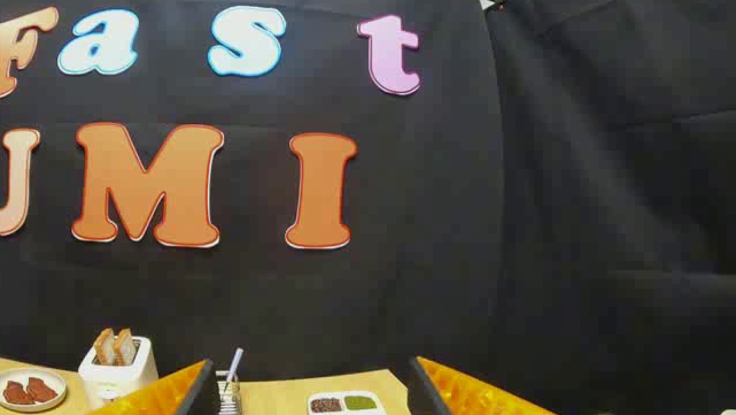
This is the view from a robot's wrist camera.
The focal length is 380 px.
> Checking: how far is the boxy white toaster at (x=117, y=371) from my camera right now (inches)? Tell me briefly.
Estimated at 18.2 inches.
> Quick one: the white divided dish at (x=348, y=412) nearer the lens than the point at (x=482, y=32)? (Y/N)
Y
> Who's closer to the camera, the point at (x=287, y=145) or the point at (x=452, y=127)? Answer in a sentence.
Pretty sure it's the point at (x=287, y=145).
> From the camera's point of view, is the point at (x=21, y=183) more than 10 inches away? (Y/N)
Y
> What distance separates the point at (x=0, y=312) from the camera (inches)? Tell me briefly.
Estimated at 22.8 inches.
> In this image, is the round white plate at (x=26, y=389) over 9 inches away from the camera? (Y/N)
Y
> What's the distance from my viewpoint to the point at (x=595, y=76) (inches)? Tell me briefly.
Maybe 30.9 inches.
